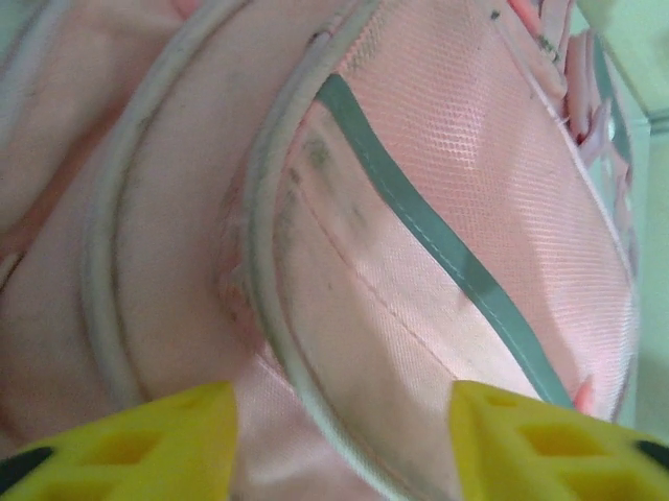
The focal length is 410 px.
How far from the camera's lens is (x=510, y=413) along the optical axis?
2.88 inches

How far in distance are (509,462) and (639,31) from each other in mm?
669

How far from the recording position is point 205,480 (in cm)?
7.6

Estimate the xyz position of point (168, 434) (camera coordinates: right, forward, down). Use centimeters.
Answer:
(-2.8, 6.8, 3.1)

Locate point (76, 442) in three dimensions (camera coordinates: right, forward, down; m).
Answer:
(-0.042, 0.066, 0.031)

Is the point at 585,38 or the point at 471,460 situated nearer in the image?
the point at 471,460

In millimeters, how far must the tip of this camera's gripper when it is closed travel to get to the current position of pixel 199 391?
31

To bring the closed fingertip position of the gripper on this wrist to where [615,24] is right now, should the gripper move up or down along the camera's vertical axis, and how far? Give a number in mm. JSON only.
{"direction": "up", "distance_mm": 323}

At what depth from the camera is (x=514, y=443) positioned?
6.4 cm

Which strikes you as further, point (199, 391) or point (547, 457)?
point (199, 391)

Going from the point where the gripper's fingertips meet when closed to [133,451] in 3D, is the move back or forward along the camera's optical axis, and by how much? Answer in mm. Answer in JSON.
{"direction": "back", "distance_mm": 22}

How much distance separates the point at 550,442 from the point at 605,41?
0.653 metres

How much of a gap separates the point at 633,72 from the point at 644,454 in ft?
2.379

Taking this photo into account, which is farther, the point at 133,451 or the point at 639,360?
the point at 639,360

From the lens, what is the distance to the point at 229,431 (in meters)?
0.091

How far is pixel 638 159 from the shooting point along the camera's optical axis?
0.628 m

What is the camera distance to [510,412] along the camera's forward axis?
0.074 meters

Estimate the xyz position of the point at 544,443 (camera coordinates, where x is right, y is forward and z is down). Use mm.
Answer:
(37, 72, 34)

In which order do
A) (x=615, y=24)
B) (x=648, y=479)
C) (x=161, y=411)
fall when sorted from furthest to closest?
1. (x=615, y=24)
2. (x=161, y=411)
3. (x=648, y=479)

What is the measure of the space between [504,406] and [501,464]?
13mm

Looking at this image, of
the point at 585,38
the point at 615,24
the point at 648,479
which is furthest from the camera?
the point at 615,24

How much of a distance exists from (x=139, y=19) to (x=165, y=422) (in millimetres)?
118

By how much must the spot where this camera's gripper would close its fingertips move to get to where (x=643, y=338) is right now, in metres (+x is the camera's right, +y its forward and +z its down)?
(0.492, 0.558, 0.108)

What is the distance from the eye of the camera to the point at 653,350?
2.105 ft

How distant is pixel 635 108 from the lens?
619 millimetres

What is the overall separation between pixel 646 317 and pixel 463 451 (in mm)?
743

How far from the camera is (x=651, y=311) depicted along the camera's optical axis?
0.651m
